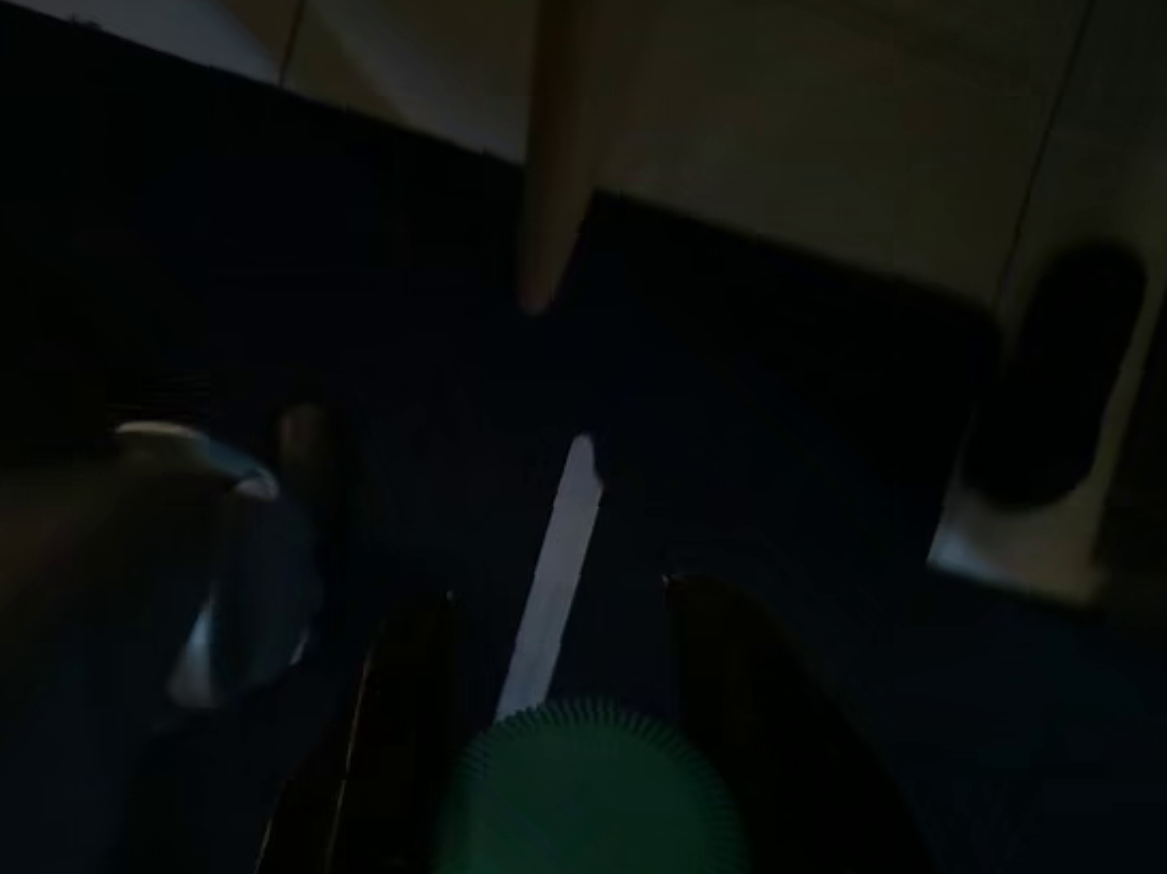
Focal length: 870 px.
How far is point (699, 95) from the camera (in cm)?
60.2
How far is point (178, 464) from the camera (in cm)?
25.9
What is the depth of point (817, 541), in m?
0.639
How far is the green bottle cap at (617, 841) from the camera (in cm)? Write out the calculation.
True size ≈ 2.5 cm
Edge pixels: (439, 841), (747, 841)
Size in the image = 747 - 439 = 308 px
Distance = focal length * true size / size in the image = 870 * 2.5 / 308 = 7.1 cm
